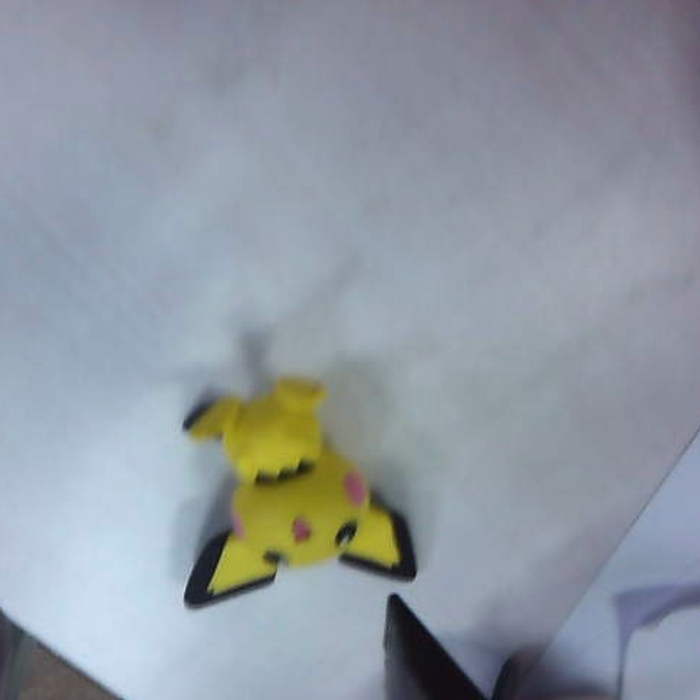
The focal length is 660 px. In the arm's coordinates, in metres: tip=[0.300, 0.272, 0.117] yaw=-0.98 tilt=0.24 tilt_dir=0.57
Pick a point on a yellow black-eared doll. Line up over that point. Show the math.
Yellow black-eared doll: at (290, 489)
Going straight down, the gripper lands at: (228, 416)
Error right in the picture ~ 0.015 m
Error up in the picture ~ -0.014 m
Picture right, in the arm's axes = (cos(yaw), sin(yaw)) = (cos(-0.98), sin(-0.98)) = (0.557, -0.830)
Picture up, in the arm's axes = (-sin(yaw), cos(yaw)) = (0.830, 0.557)
Move = error right * picture right + error up * picture up = 0.015 * (0.557, -0.830) + (-0.014) * (0.830, 0.557) = (-0.003, -0.020) m
Goal = tip + move = (0.300, 0.272) + (-0.003, -0.020) = (0.297, 0.252) m
Length of the move = sqrt((-0.003)**2 + (-0.020)**2) = 0.02022 m
Already lined up (within 0.02 m)? 0.02022 >= 0.02, so no
